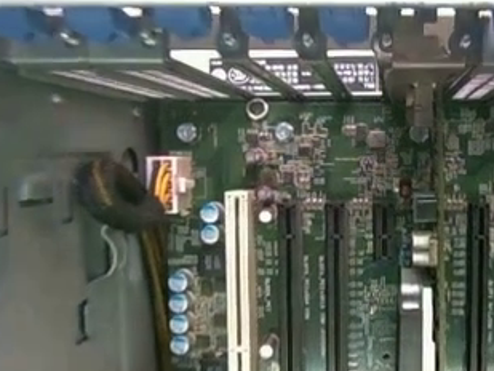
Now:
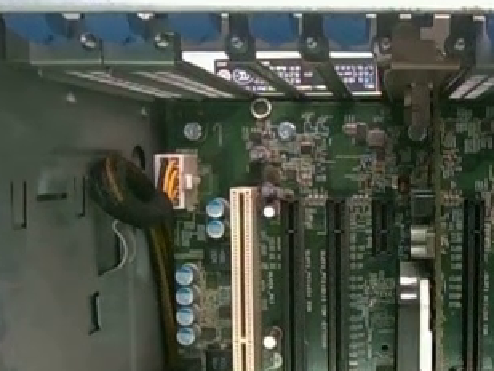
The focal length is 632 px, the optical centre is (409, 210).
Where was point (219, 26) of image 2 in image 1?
[210, 22]
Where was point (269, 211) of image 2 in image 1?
[265, 216]
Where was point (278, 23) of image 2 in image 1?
[272, 19]
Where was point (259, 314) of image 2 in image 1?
[256, 321]
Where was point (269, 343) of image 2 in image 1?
[266, 351]
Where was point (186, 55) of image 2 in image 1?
[176, 53]
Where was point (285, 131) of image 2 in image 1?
[282, 133]
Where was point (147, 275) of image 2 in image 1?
[140, 282]
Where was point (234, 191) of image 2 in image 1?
[229, 194]
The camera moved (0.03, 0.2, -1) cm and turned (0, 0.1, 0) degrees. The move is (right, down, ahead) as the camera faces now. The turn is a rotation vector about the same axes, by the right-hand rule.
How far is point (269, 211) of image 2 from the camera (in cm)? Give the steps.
Match in image 1: (265, 216)
Lens distortion: small
With the camera's turn undone = (265, 216) rotated by (0, -0.1, 0) degrees = (264, 216)
Shift in x = 264 - 269 = -5 px, too small to triangulate
Depth by eye: about 27.3 cm
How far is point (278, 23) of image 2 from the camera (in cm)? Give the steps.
Match in image 1: (272, 19)
Lens distortion: small
With the camera's turn undone = (272, 19) rotated by (0, -0.1, 0) degrees = (271, 19)
Shift in x = 271 - 278 = -7 px, too small to triangulate
Depth by eye: about 15.9 cm
